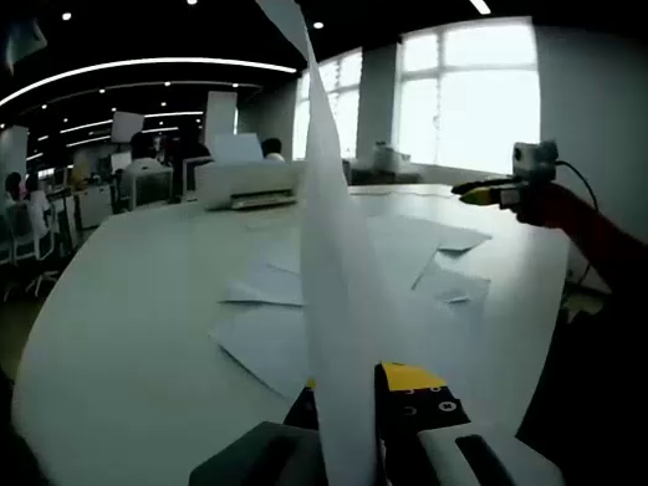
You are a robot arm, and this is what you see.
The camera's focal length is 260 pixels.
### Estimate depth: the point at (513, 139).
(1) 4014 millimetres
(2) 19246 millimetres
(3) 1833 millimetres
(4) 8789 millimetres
3

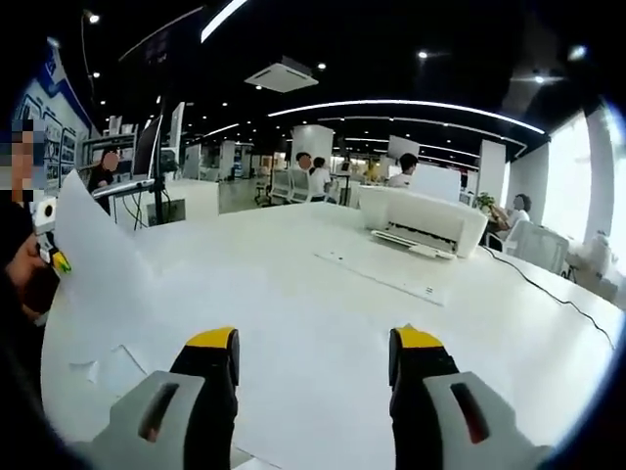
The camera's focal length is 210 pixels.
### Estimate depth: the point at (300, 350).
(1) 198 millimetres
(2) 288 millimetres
1

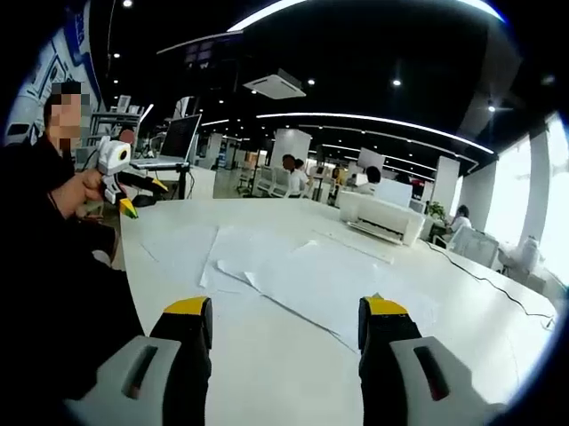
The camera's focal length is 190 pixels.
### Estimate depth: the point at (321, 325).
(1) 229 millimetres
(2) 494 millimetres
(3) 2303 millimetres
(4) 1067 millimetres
1

